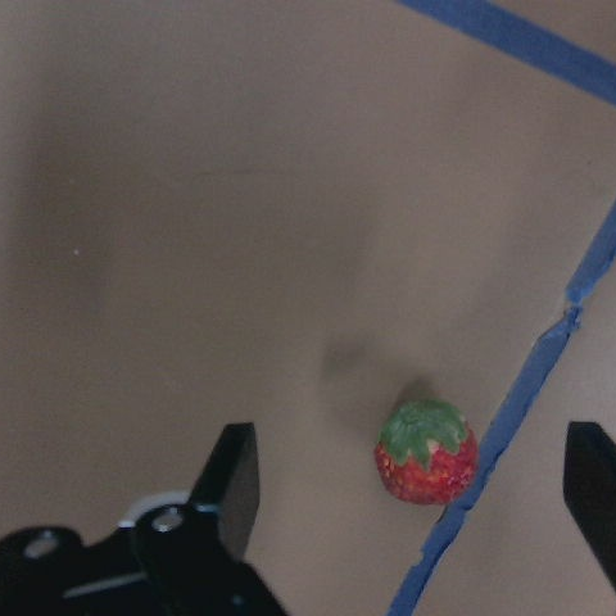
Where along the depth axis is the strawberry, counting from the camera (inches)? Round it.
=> ~7 inches
